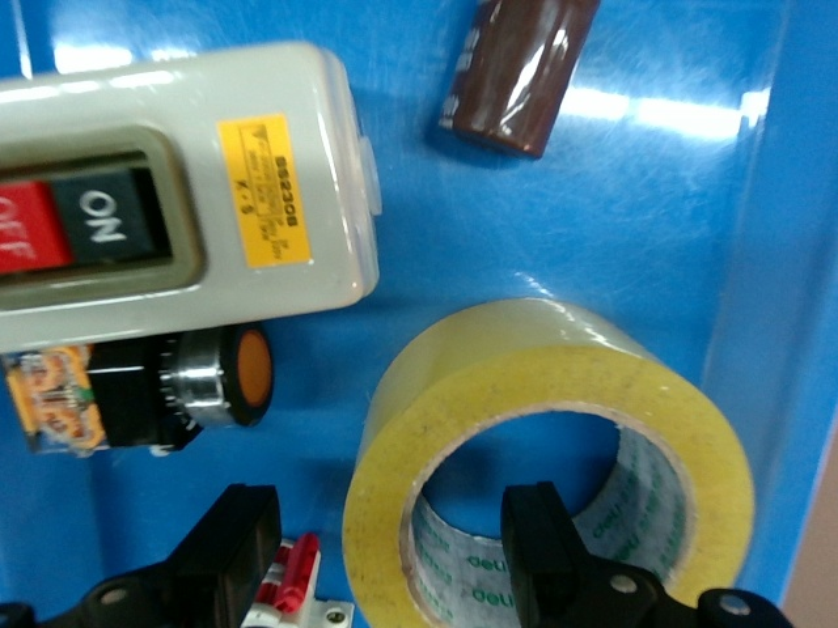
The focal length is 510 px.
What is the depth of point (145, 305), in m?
0.111
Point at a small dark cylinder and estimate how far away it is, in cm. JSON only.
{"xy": [517, 72], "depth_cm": 12.3}
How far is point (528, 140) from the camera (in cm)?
12.8
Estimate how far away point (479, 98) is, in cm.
12.5
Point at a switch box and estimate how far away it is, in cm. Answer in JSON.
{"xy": [172, 196], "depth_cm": 10.2}
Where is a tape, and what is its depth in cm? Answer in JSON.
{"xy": [550, 446], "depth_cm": 18.2}
